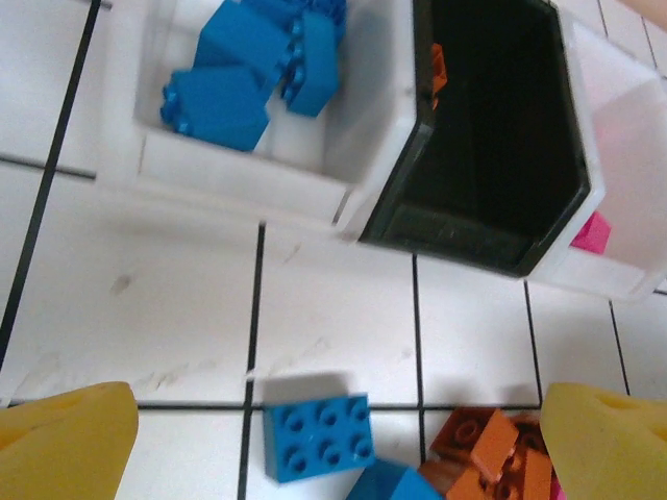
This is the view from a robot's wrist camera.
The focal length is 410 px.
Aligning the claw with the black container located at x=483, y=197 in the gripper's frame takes 106 millimetres right and 23 millimetres down.
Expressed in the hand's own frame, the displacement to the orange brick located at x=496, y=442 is 83 millimetres right, 108 millimetres down and 77 millimetres forward.
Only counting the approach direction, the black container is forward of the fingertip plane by 213 millimetres.
